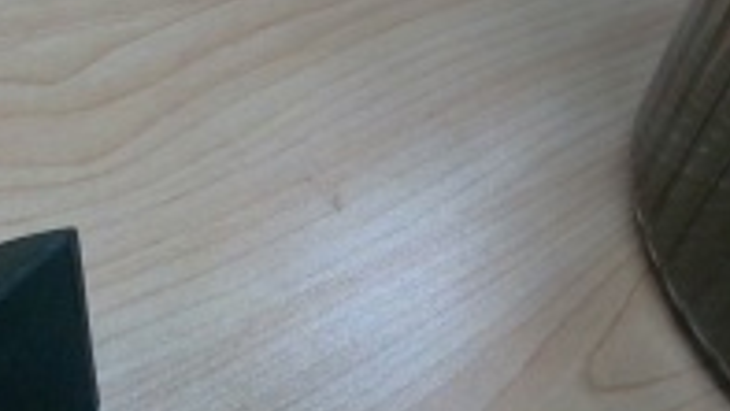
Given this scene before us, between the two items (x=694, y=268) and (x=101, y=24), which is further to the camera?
(x=101, y=24)

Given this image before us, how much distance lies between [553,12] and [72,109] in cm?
13.7

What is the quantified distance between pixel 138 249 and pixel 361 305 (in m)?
0.043

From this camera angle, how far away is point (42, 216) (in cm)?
15.4

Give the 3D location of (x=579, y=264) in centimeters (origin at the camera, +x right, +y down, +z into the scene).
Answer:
(4.6, 1.3, 17.1)

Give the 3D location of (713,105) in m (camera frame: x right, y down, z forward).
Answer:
(0.067, -0.019, 0.151)

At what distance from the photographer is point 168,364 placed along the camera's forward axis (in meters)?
0.138

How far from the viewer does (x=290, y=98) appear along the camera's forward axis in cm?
18.9

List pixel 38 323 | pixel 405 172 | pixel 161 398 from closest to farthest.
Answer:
1. pixel 38 323
2. pixel 161 398
3. pixel 405 172

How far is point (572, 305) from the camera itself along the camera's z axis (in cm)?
16.3

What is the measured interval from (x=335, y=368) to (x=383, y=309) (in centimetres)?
1.7

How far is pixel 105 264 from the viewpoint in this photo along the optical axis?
149 millimetres

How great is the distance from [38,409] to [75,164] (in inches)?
3.55

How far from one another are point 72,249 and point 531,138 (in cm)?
13.1

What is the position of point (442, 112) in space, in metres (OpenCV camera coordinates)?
(0.019, -0.022, 0.196)

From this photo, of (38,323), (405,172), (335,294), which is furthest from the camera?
(405,172)

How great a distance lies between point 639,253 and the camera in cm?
17.7

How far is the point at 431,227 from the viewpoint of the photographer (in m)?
0.170

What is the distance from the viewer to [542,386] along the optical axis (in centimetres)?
14.9

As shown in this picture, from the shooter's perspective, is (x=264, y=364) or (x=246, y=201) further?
(x=246, y=201)

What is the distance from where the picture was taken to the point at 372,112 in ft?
0.627

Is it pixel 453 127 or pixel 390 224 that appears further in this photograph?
pixel 453 127

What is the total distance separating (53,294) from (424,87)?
0.428 feet
